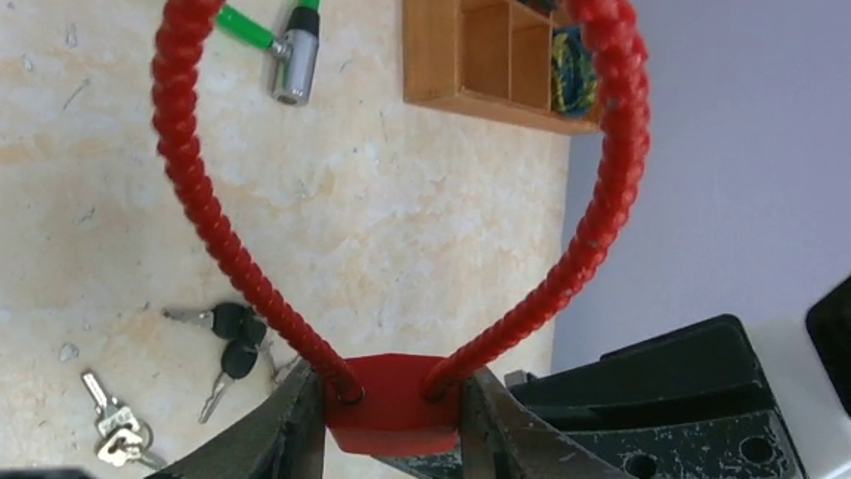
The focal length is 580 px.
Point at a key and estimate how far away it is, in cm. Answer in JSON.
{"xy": [240, 358], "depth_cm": 34.4}
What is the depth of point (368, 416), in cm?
13.2
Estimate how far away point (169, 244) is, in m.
0.308
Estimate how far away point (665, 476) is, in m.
0.171
